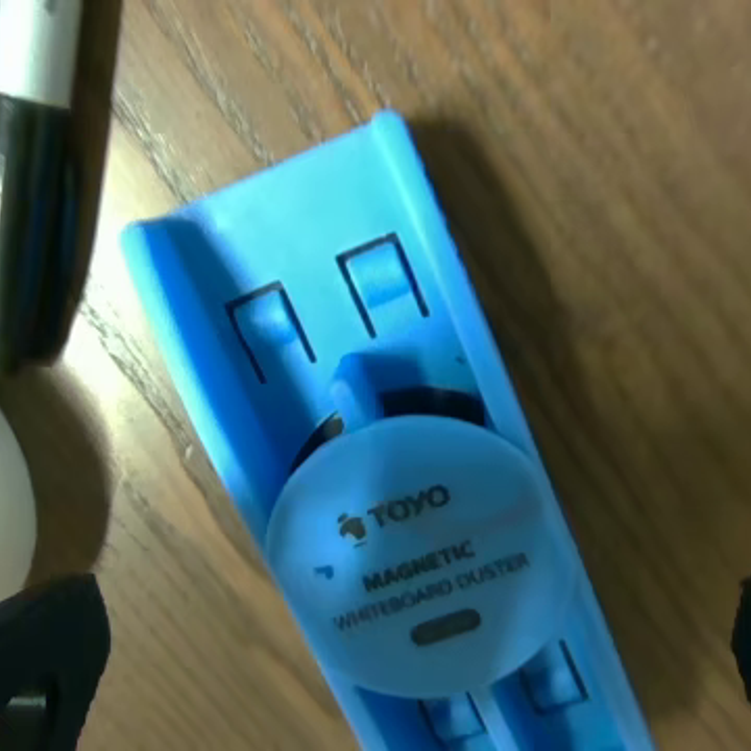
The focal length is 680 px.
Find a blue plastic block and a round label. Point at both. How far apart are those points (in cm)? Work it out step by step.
Blue plastic block: at (330, 355), depth ≈ 12.5 cm
Round label: at (420, 562), depth ≈ 11.5 cm
Offset across the image ≈ 3.9 cm
Depth offset = 12.5 - 11.5 = 1.0 cm
Distance = √(offset across the image² + depth offset²) = √(3.9² + 1.0²) = 4.0 cm
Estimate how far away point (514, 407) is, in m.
0.111
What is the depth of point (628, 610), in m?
0.148
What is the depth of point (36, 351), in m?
0.133
